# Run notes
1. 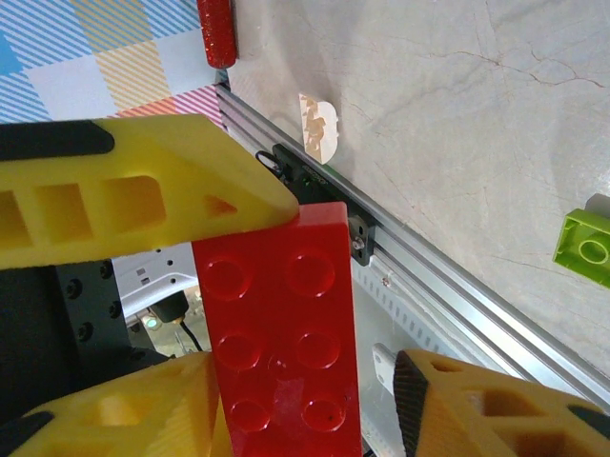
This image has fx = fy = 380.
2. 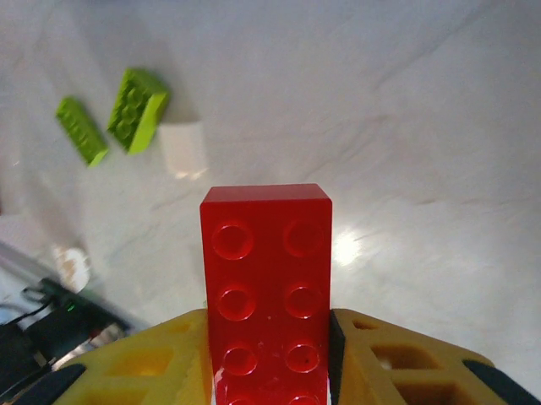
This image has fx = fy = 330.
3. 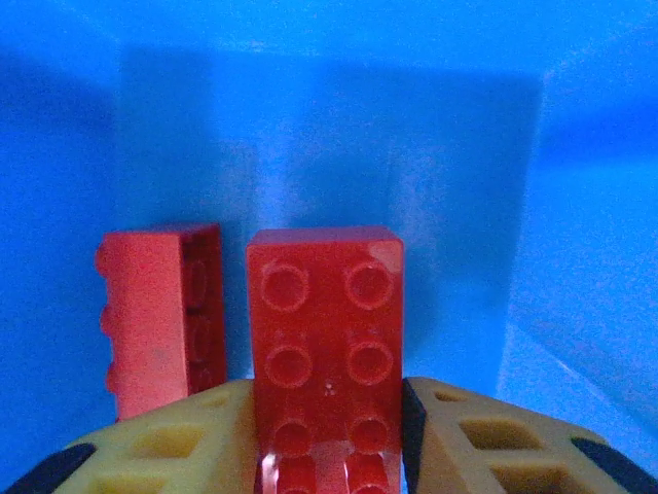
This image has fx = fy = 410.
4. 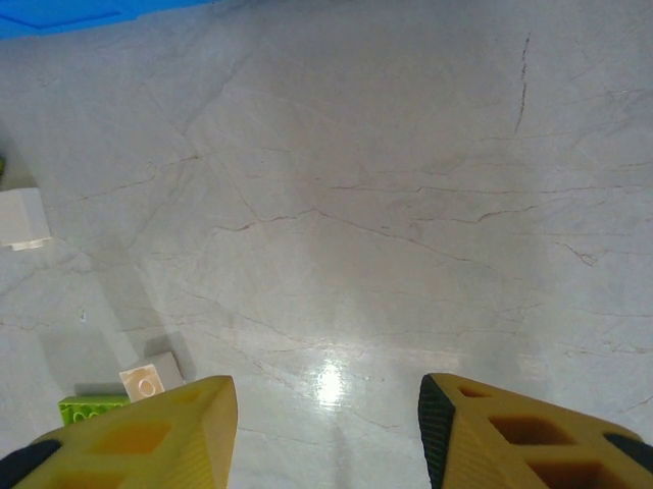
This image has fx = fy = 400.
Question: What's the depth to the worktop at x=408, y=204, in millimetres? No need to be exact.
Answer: 218 millimeters.

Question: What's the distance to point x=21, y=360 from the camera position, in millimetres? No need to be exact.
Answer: 331 millimeters.

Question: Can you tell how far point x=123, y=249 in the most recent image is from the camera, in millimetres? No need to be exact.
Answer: 279 millimeters.

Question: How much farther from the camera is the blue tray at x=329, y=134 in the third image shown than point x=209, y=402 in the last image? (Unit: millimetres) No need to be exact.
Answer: 45 millimeters.

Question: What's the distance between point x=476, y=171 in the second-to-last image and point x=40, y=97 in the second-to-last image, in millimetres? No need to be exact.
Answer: 117 millimeters.

